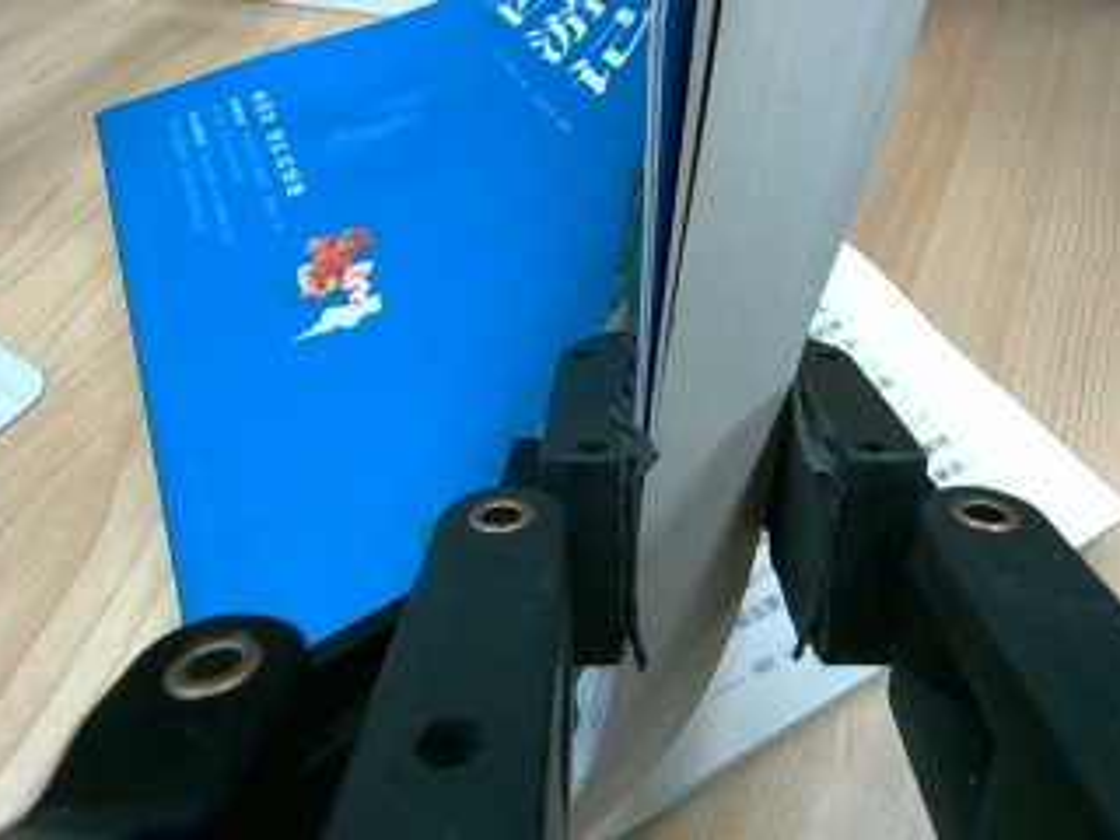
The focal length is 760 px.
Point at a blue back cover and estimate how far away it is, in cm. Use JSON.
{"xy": [372, 183], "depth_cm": 19.6}
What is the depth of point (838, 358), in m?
0.103
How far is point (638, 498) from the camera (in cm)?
8.6
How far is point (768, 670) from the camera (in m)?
0.150
